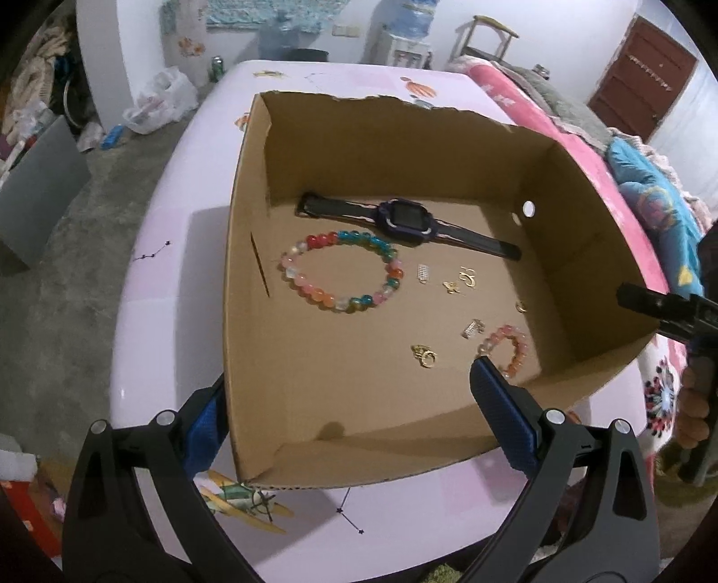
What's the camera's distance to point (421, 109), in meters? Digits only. 0.181
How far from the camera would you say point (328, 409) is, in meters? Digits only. 0.174
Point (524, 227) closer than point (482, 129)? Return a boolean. False
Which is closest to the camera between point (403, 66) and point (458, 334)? point (458, 334)
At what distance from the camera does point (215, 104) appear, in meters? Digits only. 0.313
